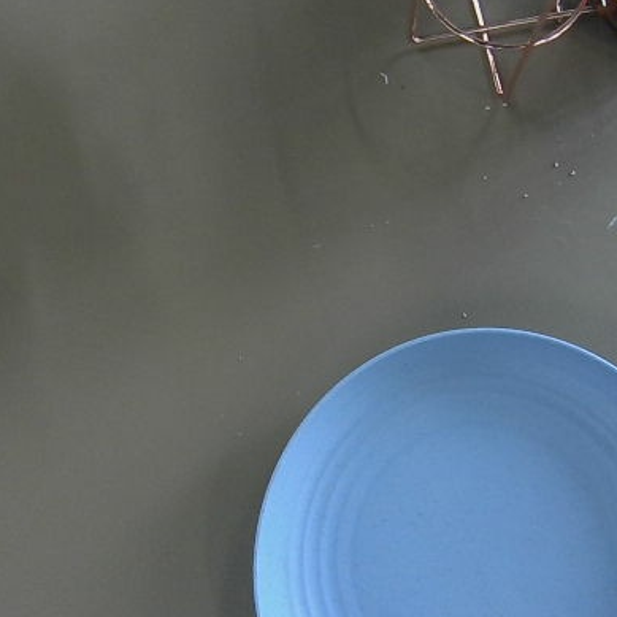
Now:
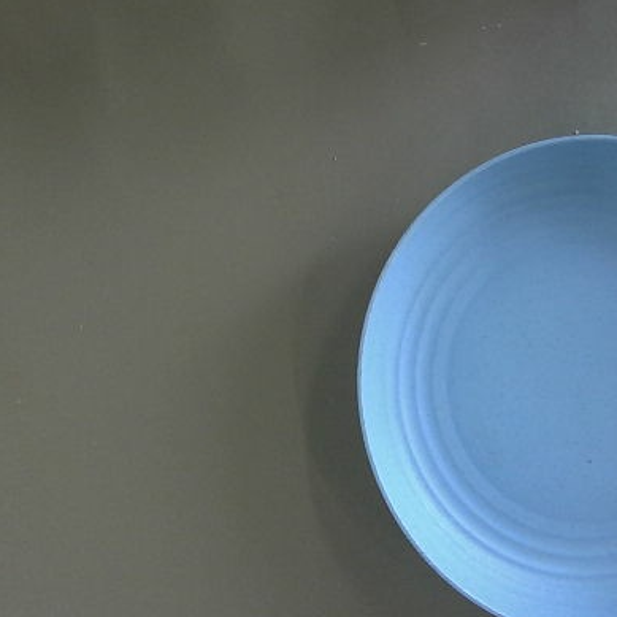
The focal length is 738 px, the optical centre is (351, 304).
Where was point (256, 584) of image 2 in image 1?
out of view
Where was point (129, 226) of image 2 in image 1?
[55, 436]
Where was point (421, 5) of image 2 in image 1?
[313, 211]
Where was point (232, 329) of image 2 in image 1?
[150, 525]
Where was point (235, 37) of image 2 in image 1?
[147, 256]
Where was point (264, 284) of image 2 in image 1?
[178, 481]
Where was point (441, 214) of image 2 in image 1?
[330, 412]
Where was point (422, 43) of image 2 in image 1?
[316, 245]
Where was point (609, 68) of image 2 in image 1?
[493, 252]
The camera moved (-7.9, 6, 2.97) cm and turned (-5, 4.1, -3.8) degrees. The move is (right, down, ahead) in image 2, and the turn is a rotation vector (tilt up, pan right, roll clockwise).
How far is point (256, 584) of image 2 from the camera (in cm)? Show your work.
In image 1: out of view, so can't triangulate
Depth by eye ≈ 33.3 cm
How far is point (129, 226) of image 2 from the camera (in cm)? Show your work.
In image 1: (55, 436)
Lens distortion: small
Without the rotation = (55, 436) rotated by (5, -4.1, 3.8) degrees = (-11, 352)
Parallax in x = -11 - 129 = -140 px
Pixels from centre = -11 - 351 = -362 px
Depth = (focal length · move right - pixels from centre · move ahead) / parallax = (738 · (-7.9) - (-362) · 2.97) / (-140) = (-5830.2 - (-1075.14)) / (-140) = -4755.06 / (-140) = 34.0 cm
